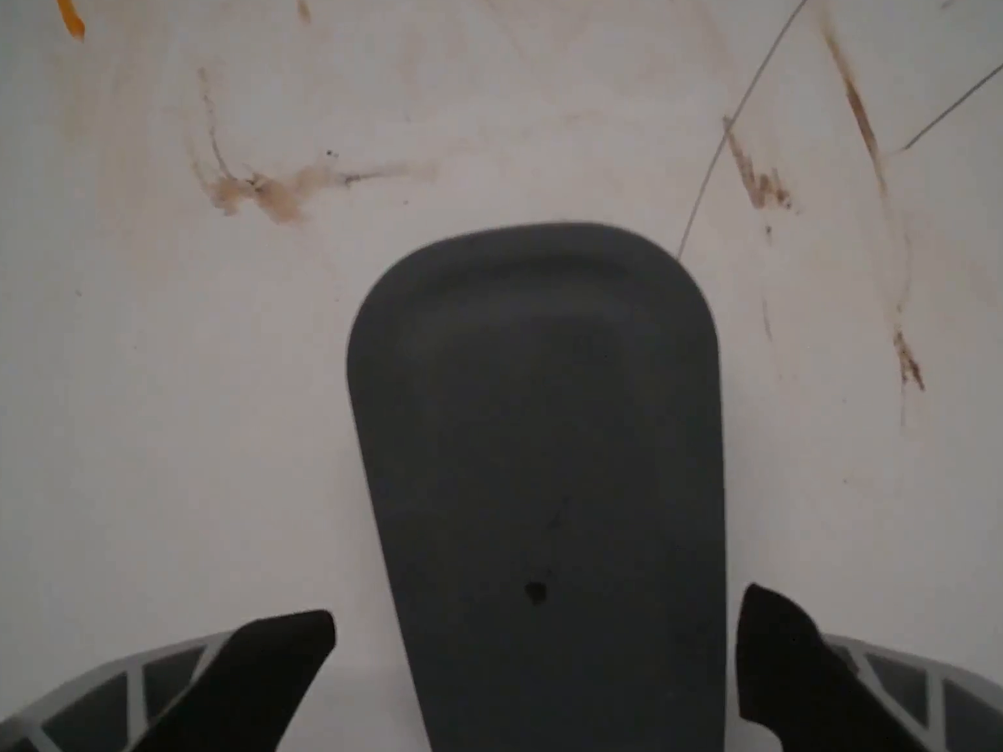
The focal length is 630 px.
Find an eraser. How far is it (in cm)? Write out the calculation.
Location: (542, 533)
Opposite edges: (382, 550), (725, 519)
Apparent span = sqrt((725 - 382)**2 + (550 - 519)**2) = 344 px
Real span ~ 5.9 cm
Distance from the camera = focal length * real span / apparent span = 630 * 5.9 / 344 = 10.8 cm
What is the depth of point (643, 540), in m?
0.105
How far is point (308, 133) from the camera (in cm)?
10.6
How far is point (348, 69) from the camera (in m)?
0.102
